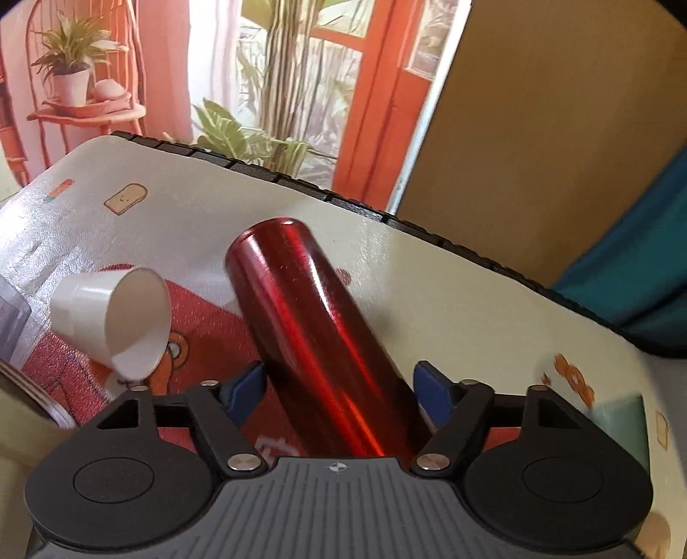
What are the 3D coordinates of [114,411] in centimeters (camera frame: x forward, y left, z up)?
(6.9, 6.4, -3.5)

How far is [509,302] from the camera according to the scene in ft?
0.882

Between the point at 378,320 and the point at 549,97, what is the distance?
1.012 feet

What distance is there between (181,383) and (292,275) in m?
0.103

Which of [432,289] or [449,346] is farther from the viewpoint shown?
[432,289]

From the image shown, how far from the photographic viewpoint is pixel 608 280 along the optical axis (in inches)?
9.92

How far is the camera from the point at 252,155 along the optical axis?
19.74 inches

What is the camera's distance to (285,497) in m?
0.048

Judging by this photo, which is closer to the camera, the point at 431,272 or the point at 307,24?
the point at 431,272

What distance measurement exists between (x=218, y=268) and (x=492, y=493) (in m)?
0.228

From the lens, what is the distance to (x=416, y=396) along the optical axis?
0.414 feet

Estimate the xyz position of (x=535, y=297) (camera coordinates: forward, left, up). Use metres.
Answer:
(0.281, -0.194, -0.008)

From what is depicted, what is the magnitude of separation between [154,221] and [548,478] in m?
0.306

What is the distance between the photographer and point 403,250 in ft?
0.926

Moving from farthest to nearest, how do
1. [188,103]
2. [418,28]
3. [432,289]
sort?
[188,103] > [418,28] > [432,289]

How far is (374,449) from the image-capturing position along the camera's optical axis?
4.31 inches

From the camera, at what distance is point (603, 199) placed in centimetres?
23.7

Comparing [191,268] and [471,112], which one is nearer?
[191,268]

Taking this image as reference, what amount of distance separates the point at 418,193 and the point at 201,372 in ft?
1.406

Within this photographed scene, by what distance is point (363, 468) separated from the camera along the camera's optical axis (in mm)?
56

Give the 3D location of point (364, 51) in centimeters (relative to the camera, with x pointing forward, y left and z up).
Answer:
(34.7, -3.0, 31.9)

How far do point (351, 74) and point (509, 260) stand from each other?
0.332m

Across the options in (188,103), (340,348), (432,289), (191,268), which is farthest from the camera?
(188,103)
